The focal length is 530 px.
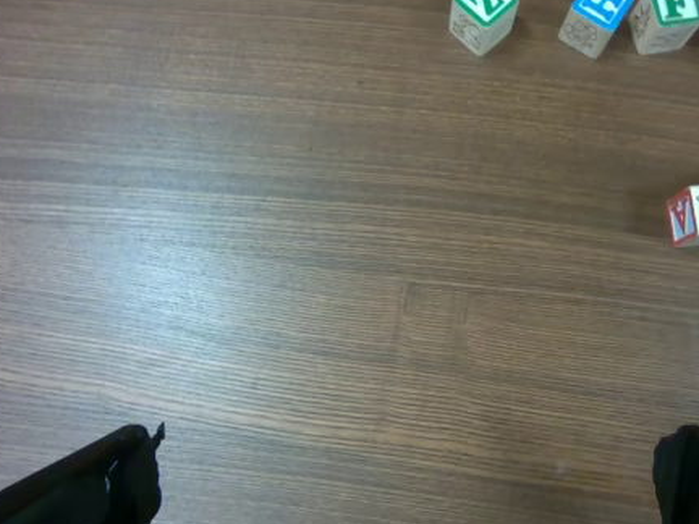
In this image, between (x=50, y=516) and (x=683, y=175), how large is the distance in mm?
347

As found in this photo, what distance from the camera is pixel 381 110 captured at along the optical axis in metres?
0.34

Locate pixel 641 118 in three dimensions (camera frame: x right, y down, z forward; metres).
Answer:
(0.186, -0.092, 0.313)

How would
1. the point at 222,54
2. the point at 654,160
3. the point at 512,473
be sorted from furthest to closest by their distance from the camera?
the point at 222,54, the point at 654,160, the point at 512,473

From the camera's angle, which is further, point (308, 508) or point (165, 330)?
point (165, 330)

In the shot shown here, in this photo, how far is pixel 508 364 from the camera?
0.29m

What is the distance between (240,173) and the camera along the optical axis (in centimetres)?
33.9

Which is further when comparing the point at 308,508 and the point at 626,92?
the point at 626,92

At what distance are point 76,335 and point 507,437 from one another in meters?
0.26

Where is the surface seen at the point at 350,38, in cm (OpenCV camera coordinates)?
(0.1, -14.8, 35.0)

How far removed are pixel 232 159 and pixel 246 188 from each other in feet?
0.07

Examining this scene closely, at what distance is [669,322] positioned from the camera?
28.5 cm

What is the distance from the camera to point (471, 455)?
0.937 ft

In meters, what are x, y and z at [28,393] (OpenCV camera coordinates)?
(-0.183, 0.076, 0.326)

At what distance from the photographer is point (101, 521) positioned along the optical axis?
0.08 meters

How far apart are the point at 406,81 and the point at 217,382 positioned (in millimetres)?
219

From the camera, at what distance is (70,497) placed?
0.254ft

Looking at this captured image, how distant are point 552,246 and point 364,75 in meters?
0.16

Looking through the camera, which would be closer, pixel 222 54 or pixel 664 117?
pixel 664 117

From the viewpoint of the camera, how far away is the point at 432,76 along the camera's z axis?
0.34 meters

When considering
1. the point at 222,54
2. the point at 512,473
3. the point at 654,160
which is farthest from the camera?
the point at 222,54

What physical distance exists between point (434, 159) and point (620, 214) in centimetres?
11.9

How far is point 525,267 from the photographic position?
303mm
